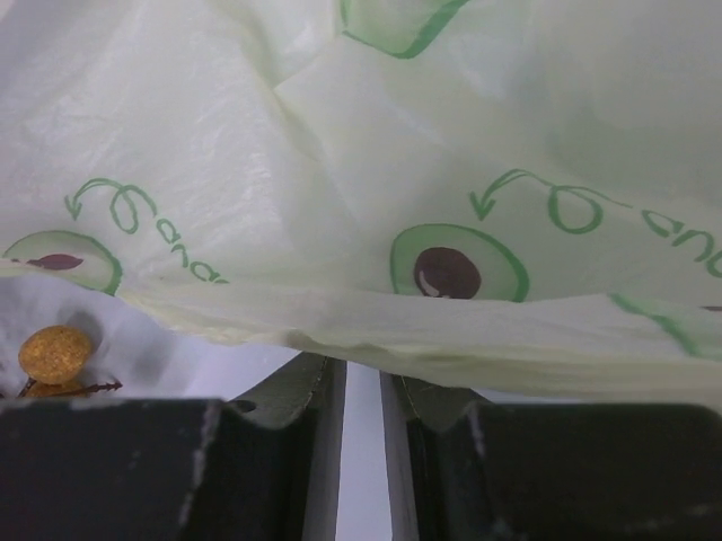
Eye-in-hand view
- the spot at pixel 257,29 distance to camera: 13.5cm
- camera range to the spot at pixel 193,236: 15.2cm
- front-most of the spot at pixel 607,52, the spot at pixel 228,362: The spot at pixel 607,52
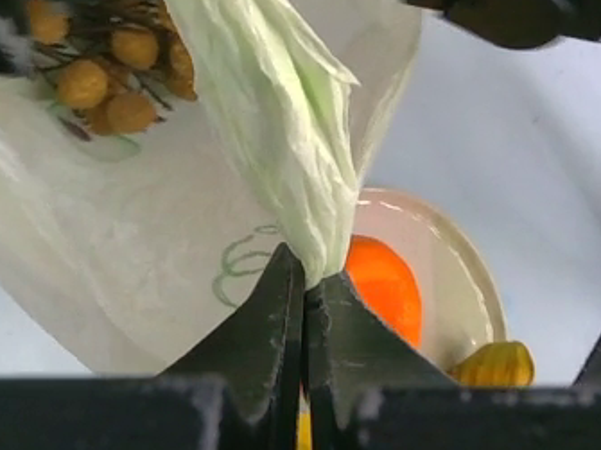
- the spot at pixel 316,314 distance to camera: 10.5cm
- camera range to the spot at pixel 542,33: 21.3cm
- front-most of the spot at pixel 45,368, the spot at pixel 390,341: The spot at pixel 390,341
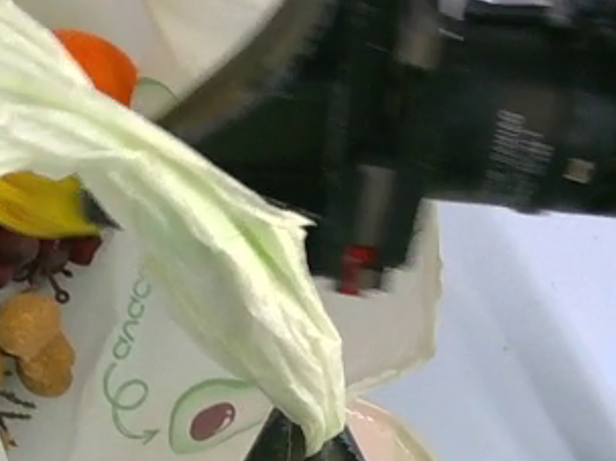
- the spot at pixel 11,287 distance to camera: 38.5cm
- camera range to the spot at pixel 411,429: 52.3cm
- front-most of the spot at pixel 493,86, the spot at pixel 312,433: The spot at pixel 312,433
